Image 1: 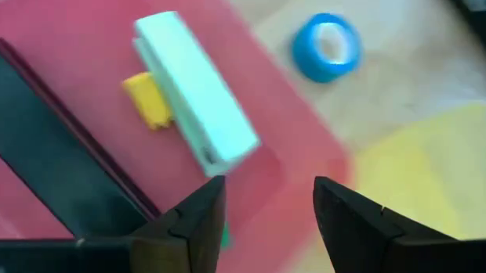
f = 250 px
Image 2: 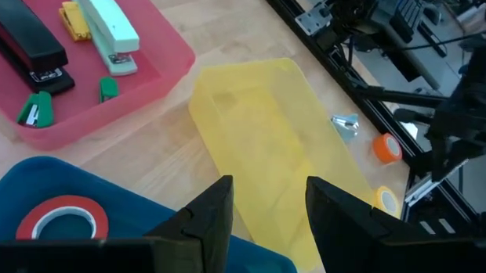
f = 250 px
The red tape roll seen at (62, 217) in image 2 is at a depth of 22.8 cm.
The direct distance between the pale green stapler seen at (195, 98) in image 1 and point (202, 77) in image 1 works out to 1.5 cm.
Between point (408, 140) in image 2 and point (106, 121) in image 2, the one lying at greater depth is point (408, 140) in image 2.
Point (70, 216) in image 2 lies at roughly 23.1 cm from the camera.
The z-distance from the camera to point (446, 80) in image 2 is 83.2 cm.
